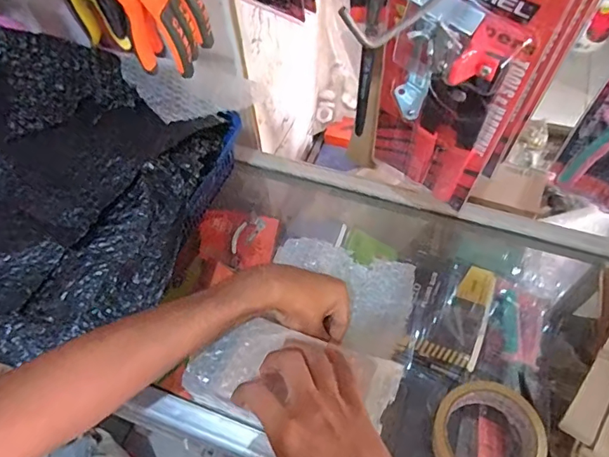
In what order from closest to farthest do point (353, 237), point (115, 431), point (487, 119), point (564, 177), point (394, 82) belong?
point (487, 119) → point (394, 82) → point (564, 177) → point (353, 237) → point (115, 431)

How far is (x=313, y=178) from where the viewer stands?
648 millimetres

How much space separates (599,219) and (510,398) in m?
0.579

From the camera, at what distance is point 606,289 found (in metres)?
0.472

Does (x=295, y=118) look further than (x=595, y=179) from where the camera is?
Yes

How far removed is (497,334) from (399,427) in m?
0.187

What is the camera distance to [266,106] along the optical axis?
0.734 metres

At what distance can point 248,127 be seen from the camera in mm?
709

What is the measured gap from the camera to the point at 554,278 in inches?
34.06

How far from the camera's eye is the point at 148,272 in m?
0.471

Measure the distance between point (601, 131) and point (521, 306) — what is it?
0.318m

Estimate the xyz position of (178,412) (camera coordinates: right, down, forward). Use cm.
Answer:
(-13.1, 19.2, 49.3)

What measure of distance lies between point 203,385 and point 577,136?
43.1 centimetres

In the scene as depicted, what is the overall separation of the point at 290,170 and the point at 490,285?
1.100 feet

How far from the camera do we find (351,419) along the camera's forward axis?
1.161ft

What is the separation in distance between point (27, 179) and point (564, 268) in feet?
2.832

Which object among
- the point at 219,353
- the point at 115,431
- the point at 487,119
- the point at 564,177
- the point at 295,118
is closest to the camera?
the point at 487,119

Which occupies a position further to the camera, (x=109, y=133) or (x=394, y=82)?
(x=109, y=133)

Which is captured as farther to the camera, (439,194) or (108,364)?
(439,194)

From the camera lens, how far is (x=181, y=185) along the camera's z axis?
0.500 meters

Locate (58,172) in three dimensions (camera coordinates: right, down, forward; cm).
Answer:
(-25.5, -5.8, 49.0)

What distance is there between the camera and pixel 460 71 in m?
0.283

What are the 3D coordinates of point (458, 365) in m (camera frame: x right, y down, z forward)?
(0.206, 0.184, 0.633)
